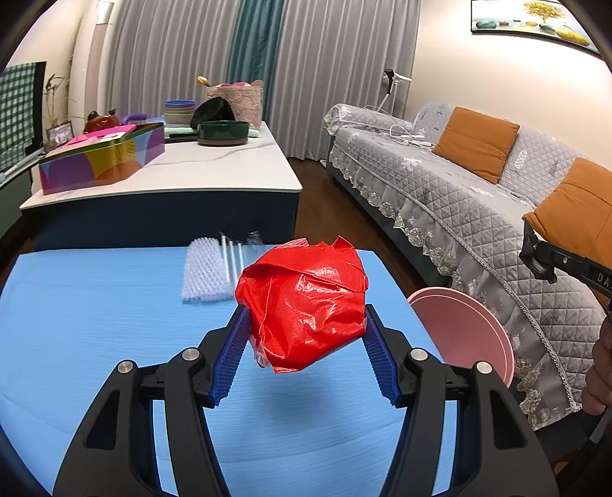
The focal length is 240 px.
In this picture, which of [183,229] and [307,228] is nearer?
[183,229]

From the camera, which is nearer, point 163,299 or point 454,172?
point 163,299

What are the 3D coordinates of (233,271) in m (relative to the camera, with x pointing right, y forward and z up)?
(-0.093, 0.288, -0.027)

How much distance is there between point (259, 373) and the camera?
0.200 meters

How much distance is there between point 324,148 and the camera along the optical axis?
6.875 feet

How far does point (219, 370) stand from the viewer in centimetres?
6.8

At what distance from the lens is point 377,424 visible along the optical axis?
0.543ft

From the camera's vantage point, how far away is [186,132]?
577 millimetres

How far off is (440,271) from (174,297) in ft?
2.324

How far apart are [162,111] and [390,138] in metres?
1.873

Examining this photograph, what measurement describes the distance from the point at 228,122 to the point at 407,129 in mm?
1516

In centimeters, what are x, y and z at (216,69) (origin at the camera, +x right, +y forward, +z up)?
(-74.9, 143.4, 150.5)

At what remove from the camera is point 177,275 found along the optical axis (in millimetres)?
282

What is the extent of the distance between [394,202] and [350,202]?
52.1 cm

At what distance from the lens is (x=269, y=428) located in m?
0.155

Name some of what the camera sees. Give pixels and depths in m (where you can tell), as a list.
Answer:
- crumpled red plastic wrapper (306, 302): 0.105 m
- white low table (214, 168): 0.362 m
- blue mat (96, 325)
- colourful tin box (103, 161)

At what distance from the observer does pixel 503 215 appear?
1.486 feet

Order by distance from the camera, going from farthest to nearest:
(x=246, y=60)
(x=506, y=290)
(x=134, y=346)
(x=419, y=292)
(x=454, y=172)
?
1. (x=246, y=60)
2. (x=454, y=172)
3. (x=506, y=290)
4. (x=419, y=292)
5. (x=134, y=346)
